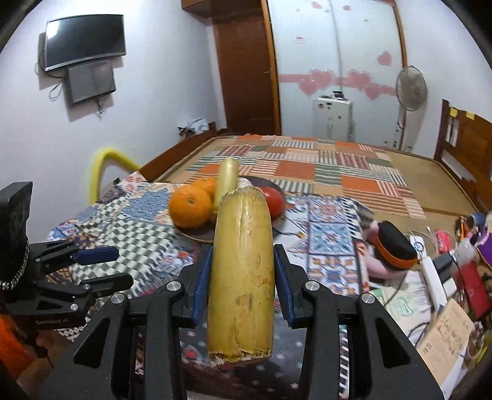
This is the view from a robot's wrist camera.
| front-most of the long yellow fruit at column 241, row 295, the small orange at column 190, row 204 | The long yellow fruit |
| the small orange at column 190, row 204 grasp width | 6.6 centimeters |
